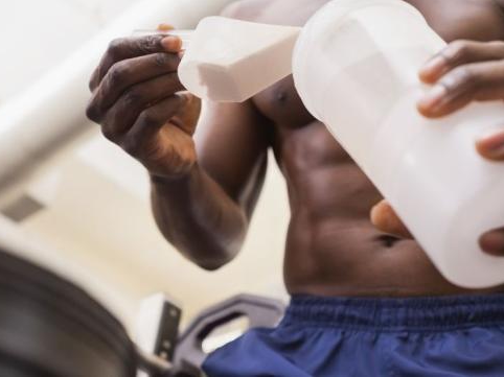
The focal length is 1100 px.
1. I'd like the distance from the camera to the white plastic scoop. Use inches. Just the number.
27.6
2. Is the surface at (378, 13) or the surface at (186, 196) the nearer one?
surface at (378, 13)
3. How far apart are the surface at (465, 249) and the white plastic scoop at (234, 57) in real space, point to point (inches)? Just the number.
7.5
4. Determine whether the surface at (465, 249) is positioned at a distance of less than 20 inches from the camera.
No
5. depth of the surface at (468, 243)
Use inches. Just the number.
24.1
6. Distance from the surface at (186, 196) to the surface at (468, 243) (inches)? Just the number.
11.6
